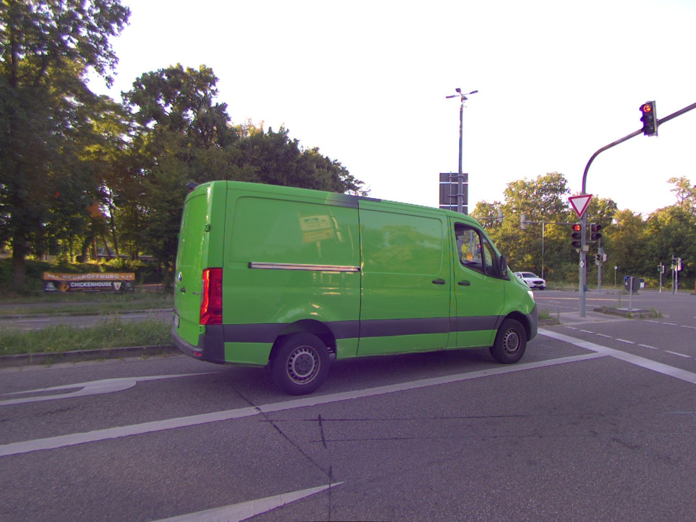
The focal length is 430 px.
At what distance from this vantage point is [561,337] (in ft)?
30.0

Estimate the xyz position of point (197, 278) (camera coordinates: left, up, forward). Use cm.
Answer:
(156, -17, 445)

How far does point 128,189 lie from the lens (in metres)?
42.6

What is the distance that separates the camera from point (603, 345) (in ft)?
26.9

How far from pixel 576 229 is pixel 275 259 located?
83078mm

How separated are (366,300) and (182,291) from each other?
2.15 m

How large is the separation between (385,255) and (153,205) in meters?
19.9

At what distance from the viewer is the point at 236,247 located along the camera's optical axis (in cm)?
457

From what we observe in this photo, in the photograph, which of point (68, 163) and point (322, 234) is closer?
point (322, 234)

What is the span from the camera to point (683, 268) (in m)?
58.5

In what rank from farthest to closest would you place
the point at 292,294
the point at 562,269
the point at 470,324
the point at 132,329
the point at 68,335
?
1. the point at 562,269
2. the point at 132,329
3. the point at 68,335
4. the point at 470,324
5. the point at 292,294

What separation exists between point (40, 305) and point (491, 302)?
612 inches

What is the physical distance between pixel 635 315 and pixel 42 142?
23268mm

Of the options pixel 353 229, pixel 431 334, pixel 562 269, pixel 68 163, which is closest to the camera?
pixel 353 229

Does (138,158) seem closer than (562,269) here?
Yes

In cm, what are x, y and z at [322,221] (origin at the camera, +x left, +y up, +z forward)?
(31, 46, 514)

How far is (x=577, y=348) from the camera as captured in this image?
784 cm

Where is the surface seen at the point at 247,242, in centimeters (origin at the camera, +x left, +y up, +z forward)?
(109, 19, 464)

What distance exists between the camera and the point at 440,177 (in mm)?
32771

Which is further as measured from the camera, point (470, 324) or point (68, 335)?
point (68, 335)

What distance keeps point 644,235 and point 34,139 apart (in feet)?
260

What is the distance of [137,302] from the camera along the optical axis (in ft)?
56.3

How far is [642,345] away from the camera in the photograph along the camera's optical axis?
826 cm
